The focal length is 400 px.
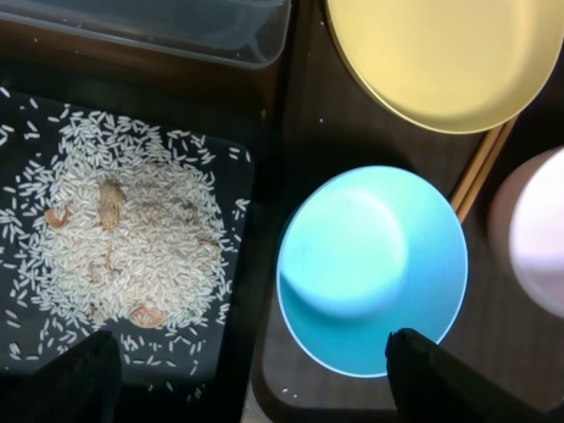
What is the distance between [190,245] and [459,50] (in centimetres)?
23.2

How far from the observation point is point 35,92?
206 millimetres

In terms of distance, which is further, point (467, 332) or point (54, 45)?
point (467, 332)

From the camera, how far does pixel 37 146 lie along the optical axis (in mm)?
211

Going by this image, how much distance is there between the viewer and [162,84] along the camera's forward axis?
0.230m

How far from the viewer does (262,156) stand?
240 mm

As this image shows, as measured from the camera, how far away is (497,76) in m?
0.296

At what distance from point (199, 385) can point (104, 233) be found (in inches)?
4.41

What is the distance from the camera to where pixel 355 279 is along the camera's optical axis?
0.882 feet

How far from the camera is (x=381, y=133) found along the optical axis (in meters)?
0.277

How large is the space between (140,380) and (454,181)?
0.831ft

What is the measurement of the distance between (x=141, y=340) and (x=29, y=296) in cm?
6.8

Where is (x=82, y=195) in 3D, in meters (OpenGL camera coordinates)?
(-0.114, 0.009, -0.217)

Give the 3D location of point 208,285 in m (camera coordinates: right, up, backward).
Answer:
(-0.046, -0.046, -0.244)

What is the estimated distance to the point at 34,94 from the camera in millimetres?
209

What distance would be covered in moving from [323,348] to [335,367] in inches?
0.58

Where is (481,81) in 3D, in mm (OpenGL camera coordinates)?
(143, 94, -294)

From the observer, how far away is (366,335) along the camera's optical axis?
26.1 cm

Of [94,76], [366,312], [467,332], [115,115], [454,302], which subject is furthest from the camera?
[467,332]

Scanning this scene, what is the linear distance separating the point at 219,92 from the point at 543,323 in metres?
0.305

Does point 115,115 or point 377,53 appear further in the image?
point 377,53

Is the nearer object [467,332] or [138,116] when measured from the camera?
[138,116]

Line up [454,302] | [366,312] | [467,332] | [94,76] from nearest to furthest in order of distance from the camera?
[94,76] < [454,302] < [366,312] < [467,332]
